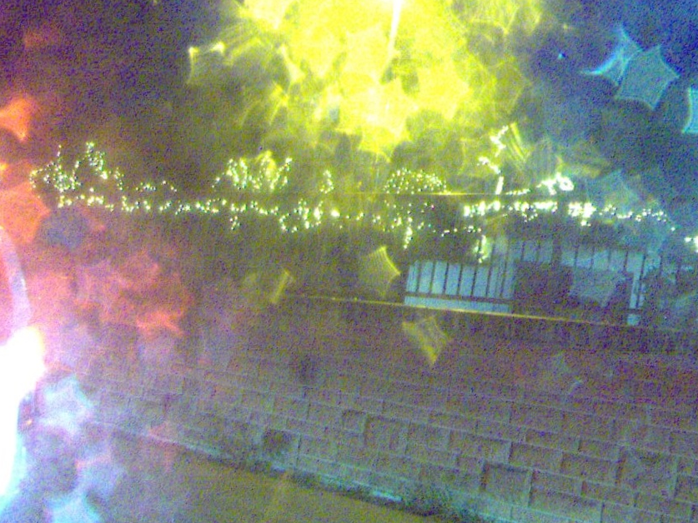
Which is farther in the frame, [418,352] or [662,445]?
[418,352]

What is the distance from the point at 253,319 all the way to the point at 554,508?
11.0ft

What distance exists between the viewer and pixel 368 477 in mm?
7221

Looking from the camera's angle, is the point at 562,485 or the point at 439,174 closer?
the point at 562,485

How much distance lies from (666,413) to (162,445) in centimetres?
491

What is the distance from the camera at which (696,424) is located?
608 cm

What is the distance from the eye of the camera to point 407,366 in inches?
286

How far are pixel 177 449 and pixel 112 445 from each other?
84 cm

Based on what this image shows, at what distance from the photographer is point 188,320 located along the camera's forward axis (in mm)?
8534

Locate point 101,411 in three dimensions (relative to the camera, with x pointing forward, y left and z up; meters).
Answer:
(8.90, 2.75, -1.61)

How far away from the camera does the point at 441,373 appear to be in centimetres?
709

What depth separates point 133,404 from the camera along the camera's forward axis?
8752 mm

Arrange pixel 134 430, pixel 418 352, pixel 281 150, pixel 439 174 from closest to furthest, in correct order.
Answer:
pixel 418 352 < pixel 134 430 < pixel 281 150 < pixel 439 174

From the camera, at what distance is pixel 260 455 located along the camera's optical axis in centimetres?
781

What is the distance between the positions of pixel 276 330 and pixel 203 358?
93 cm

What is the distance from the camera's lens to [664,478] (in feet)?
20.0

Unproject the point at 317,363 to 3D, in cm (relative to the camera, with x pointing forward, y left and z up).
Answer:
(768, 30, -93)

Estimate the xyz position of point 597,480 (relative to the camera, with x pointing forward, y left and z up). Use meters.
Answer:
(6.31, -1.91, -1.63)

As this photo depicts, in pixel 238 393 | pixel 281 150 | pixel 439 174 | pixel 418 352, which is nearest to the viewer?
pixel 418 352

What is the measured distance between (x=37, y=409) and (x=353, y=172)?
24.3m

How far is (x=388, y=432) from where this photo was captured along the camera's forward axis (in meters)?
7.23

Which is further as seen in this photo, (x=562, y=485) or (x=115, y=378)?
(x=115, y=378)

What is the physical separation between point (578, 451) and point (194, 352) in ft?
13.0
